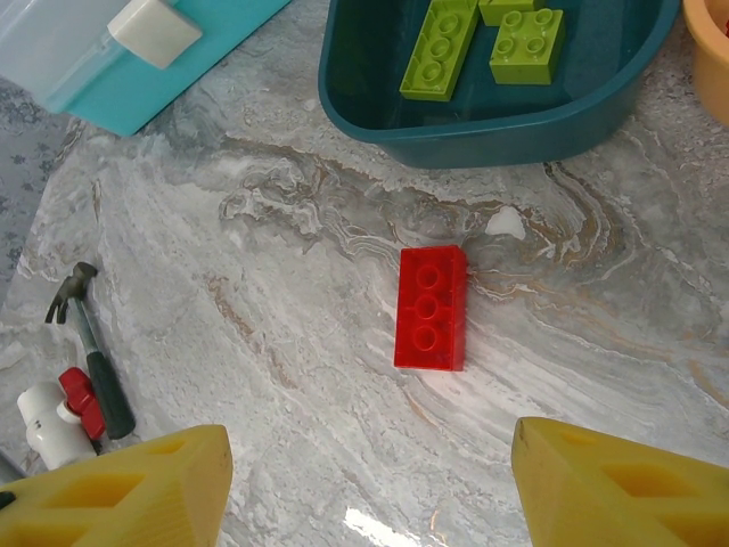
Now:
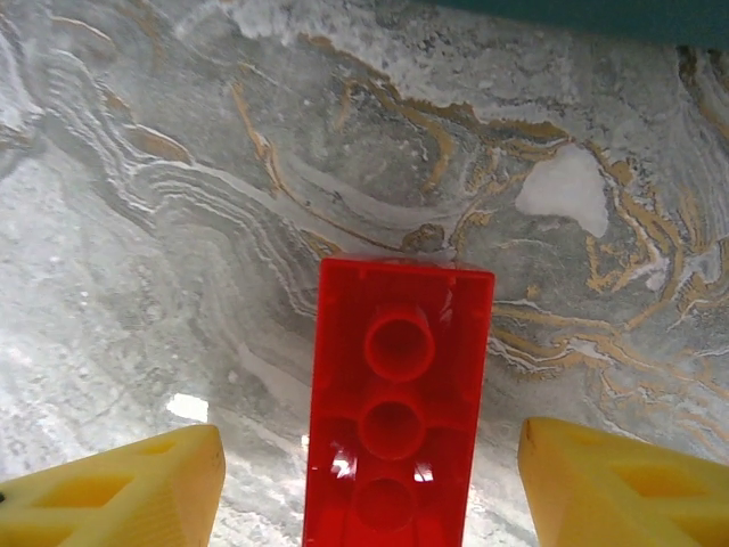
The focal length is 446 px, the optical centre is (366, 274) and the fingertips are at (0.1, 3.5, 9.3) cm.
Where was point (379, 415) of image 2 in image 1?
[422, 303]
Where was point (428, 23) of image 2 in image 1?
[447, 175]
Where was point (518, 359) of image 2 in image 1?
[493, 295]
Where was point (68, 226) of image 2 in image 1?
[326, 263]
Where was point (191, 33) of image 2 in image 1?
[369, 193]
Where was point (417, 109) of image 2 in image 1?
[445, 204]
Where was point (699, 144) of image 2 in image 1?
[559, 196]
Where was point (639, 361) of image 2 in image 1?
[549, 291]
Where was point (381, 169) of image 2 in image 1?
[433, 227]
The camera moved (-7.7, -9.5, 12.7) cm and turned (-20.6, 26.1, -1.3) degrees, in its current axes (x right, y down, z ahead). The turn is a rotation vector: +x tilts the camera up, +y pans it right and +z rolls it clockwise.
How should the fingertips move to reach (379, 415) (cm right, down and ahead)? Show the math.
Match in image 1: (422, 303)
Lens distortion: small
Without the rotation = (422, 303) rotated by (20.6, -26.1, 1.3) degrees = (210, 132)
Disparity in y = 132 - 415 = -283 px
Pixels from centre = 132 - 274 = -142 px
Depth = (focal length × move down - pixels from centre × move ahead) / disparity = (446 × (-9.5) - (-142) × 12.7) / (-283) = (-4237 - (-1803.4)) / (-283) = -2433.6 / (-283) = 8.6 cm
Right of the camera = (x - centre x) × depth / focal length = (379 - 366) × 8.6 / 446 = 0.3 cm
Down from the camera = (y - centre y) × depth / focal length = (415 - 274) × 8.6 / 446 = 2.7 cm
Offset = (right, down, depth) - fingertips = (0.3, 2.7, 8.6) - (0.1, 3.5, 9.3) = (0.2, -0.8, -0.7) cm
Between the fingers? maybe
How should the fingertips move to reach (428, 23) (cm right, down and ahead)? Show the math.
Match in image 1: (447, 175)
Lens distortion: small
Without the rotation = (447, 175) rotated by (20.6, -26.1, 1.3) degrees = (238, -25)
Disparity in x = 238 - 428 = -190 px
Pixels from centre = 238 - 366 = -128 px
Depth = (focal length × move right - pixels from centre × move ahead) / disparity = (446 × (-7.7) - (-128) × 12.7) / (-190) = (-3434.2 - (-1625.6)) / (-190) = -1808.6 / (-190) = 9.5 cm
Right of the camera = (x - centre x) × depth / focal length = (428 - 366) × 9.5 / 446 = 1.3 cm
Down from the camera = (y - centre y) × depth / focal length = (23 - 274) × 9.5 / 446 = -5.3 cm
Offset = (right, down, depth) - fingertips = (1.3, -5.3, 9.5) - (0.1, 3.5, 9.3) = (1.2, -8.8, 0.2) cm
Between the fingers? no
